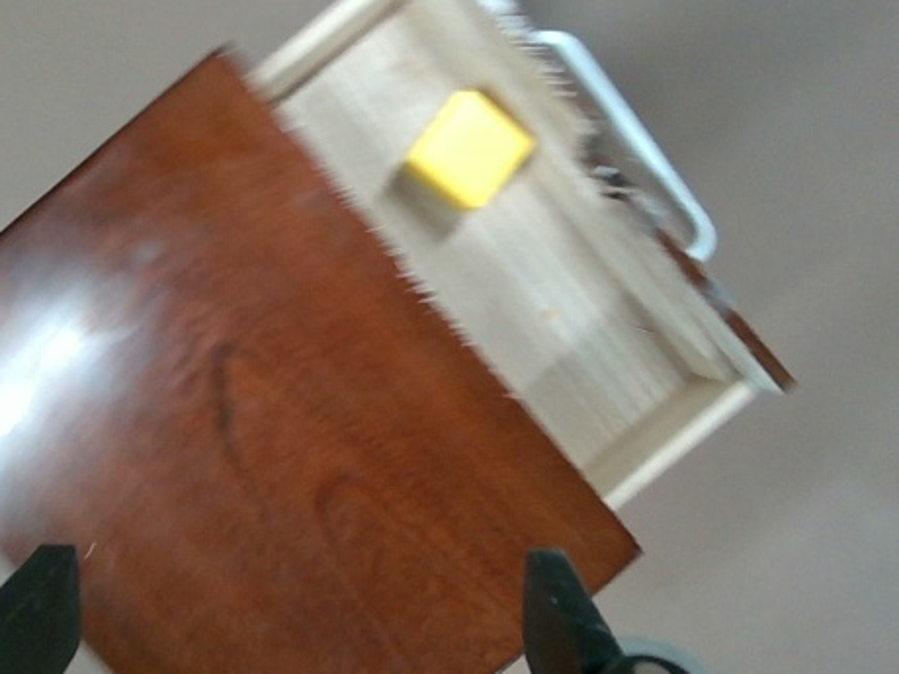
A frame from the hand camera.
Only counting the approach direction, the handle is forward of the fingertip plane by 292 mm.
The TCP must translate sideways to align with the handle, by 217 mm right.
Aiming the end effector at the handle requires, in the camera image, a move up.
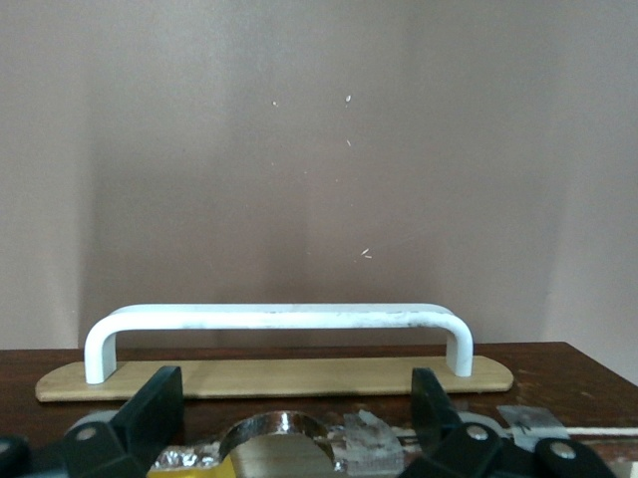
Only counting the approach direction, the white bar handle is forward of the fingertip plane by 6 mm.
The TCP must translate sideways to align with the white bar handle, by 62 mm left.
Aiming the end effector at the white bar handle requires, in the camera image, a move up.
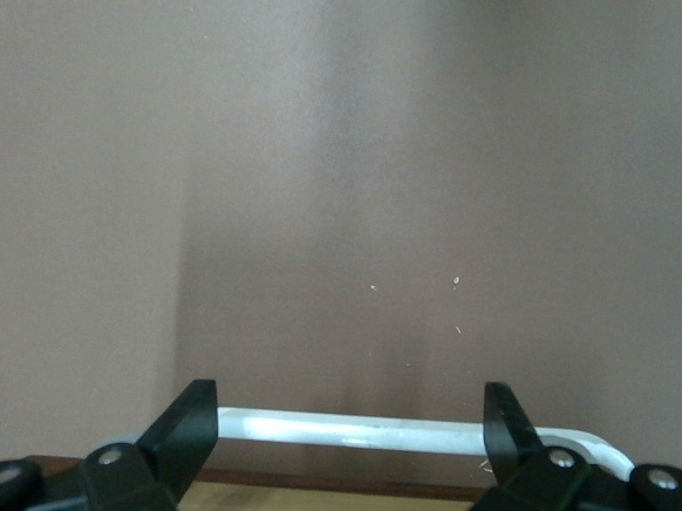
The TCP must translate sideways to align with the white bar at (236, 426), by 40 mm left.
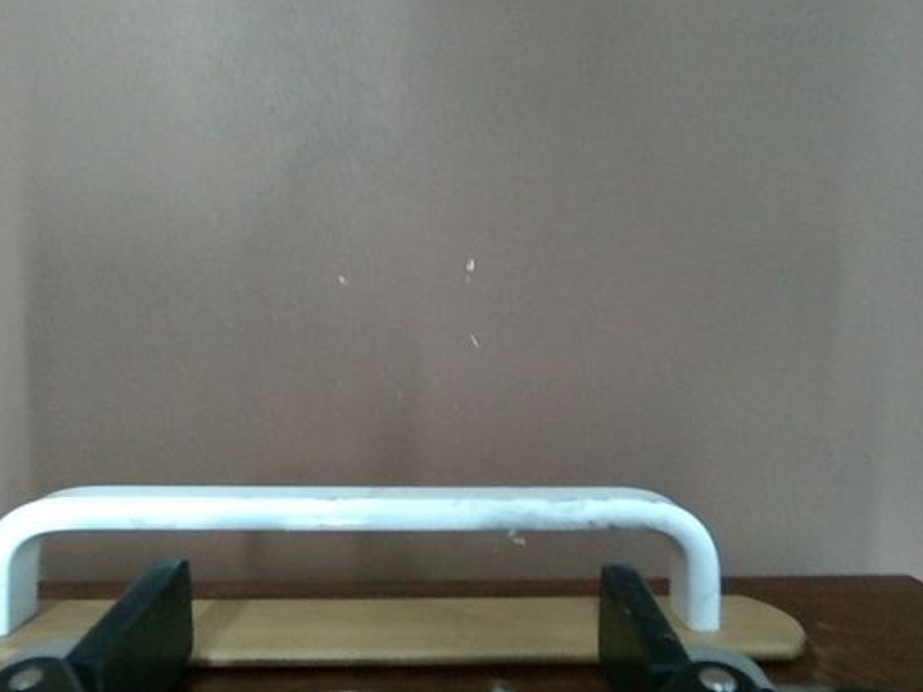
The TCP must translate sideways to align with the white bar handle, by 74 mm left.
